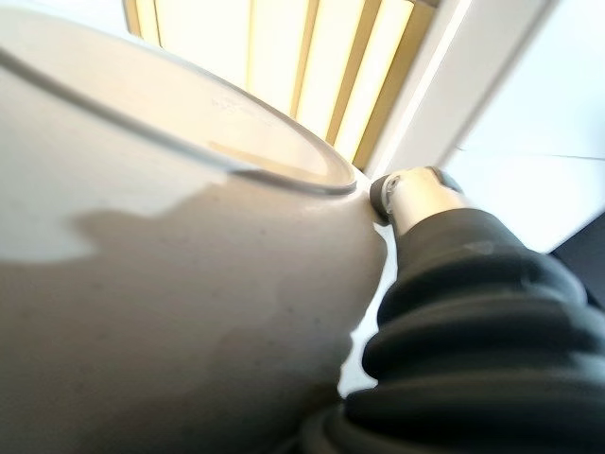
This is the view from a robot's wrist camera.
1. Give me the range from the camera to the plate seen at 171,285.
It's 0.056 m away.
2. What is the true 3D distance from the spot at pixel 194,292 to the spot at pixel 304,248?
Just about 0.030 m.
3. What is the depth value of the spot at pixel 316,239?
Its depth is about 0.079 m.
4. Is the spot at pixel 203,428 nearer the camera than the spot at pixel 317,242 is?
yes
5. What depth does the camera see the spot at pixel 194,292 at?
Estimated at 0.058 m.
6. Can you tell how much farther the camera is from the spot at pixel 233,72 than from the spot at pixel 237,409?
0.629 m behind.
